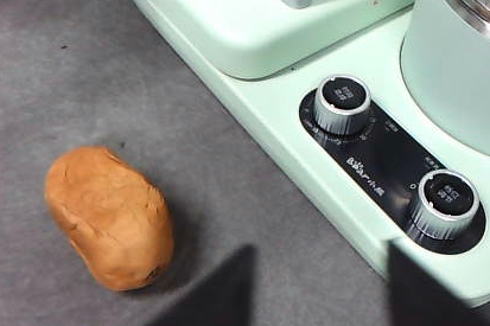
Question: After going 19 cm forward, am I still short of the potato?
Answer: no

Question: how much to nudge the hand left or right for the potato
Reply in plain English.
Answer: Approximately 11 cm to the left.

